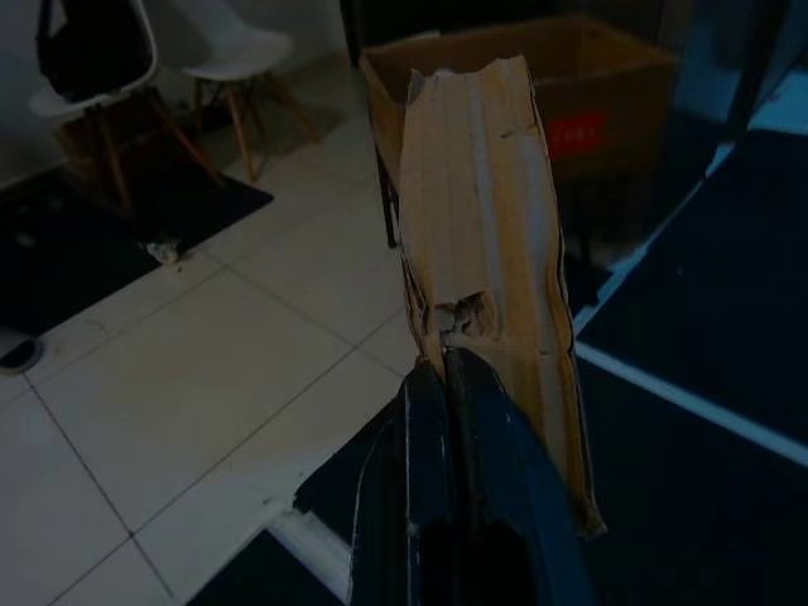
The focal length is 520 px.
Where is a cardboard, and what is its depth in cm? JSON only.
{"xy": [481, 234], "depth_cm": 12.9}
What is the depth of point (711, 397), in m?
0.924
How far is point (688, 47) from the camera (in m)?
0.974
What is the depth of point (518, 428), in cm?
7.9
